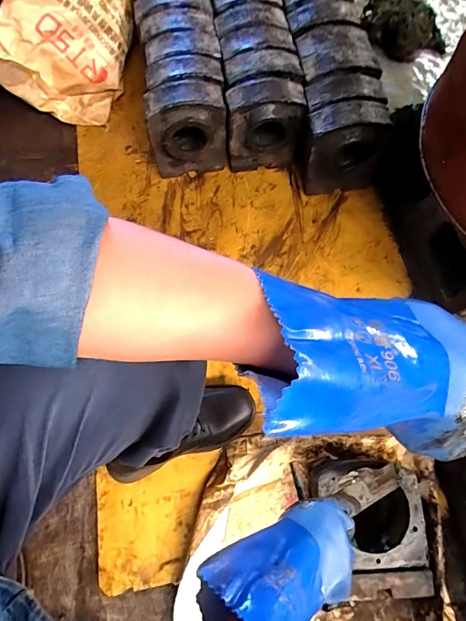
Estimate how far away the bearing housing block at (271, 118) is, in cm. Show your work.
Opposite edges: (270, 77), (270, 167)
True span ≈ 19.9 cm
Span in pixels = 167 − 77 = 90 px
Focal length ≈ 380 px
Distance from the camera = focal length × true span ÷ span in pixels = 380 × 19.9 ÷ 90 = 84.0 cm
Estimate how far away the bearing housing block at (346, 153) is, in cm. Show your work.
Opposite edges: (346, 100), (346, 190)
True span ≈ 18.8 cm
Span in pixels = 190 − 100 = 90 px
Distance from the camera = focal length × true span ÷ span in pixels = 380 × 18.8 ÷ 90 = 79.4 cm
